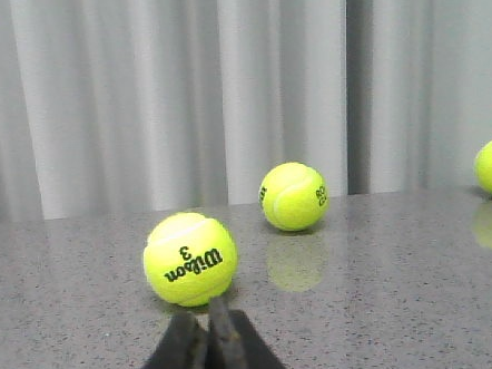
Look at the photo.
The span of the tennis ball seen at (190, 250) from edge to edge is 6 cm.
